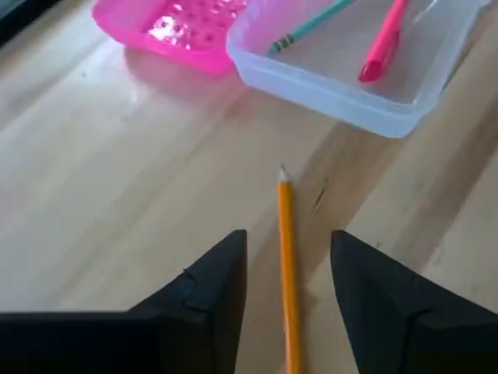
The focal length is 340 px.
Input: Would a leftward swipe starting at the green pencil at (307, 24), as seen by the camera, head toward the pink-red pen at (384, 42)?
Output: No
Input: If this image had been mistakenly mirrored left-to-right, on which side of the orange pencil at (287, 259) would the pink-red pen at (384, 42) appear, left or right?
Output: Left
